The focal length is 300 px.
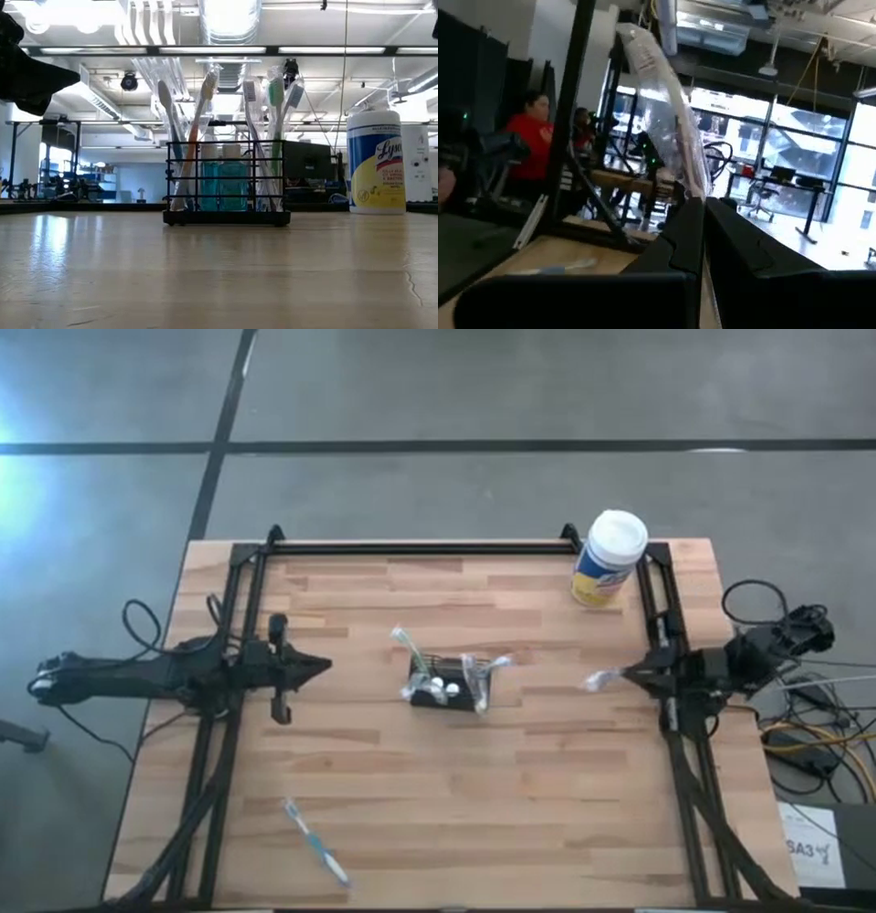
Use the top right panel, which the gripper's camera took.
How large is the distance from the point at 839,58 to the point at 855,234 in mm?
2631

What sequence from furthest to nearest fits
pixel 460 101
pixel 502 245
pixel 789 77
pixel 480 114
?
pixel 789 77 > pixel 480 114 > pixel 460 101 > pixel 502 245

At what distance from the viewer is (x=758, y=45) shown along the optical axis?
4.380 metres

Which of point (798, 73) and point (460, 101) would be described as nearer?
point (460, 101)

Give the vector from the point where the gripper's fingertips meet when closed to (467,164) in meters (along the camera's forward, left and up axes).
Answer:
(0.679, 0.497, 0.016)

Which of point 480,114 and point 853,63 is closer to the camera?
point 480,114

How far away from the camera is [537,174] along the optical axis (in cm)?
226.6

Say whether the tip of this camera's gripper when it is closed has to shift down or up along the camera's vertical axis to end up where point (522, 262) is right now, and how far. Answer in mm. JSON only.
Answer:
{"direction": "down", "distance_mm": 192}

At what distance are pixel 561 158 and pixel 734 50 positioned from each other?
13.318 feet

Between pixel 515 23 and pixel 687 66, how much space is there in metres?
2.358

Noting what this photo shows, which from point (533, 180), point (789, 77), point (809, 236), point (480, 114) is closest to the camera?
point (533, 180)

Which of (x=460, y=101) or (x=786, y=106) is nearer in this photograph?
(x=460, y=101)

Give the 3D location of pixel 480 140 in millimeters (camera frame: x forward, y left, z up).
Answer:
(798, 453, 63)

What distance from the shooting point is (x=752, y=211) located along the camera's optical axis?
4418mm

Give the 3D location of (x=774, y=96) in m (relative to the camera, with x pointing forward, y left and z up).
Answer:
(4.406, -1.814, 1.043)

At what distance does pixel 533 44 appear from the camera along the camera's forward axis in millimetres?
3741

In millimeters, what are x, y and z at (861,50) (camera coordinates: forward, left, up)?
(3776, -2771, 1557)

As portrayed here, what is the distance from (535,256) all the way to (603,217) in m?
0.185

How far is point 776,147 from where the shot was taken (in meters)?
4.506

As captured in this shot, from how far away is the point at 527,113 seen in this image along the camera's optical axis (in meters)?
2.351

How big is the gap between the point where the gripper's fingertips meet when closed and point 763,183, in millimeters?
4264

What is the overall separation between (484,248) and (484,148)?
0.265 metres

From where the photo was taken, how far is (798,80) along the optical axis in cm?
435.6

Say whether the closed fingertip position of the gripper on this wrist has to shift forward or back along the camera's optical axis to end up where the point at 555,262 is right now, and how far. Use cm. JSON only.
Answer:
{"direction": "forward", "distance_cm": 57.2}

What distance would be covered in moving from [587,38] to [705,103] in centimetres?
396.8

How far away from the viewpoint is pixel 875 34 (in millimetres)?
3385

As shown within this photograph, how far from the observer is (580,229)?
85.6 centimetres
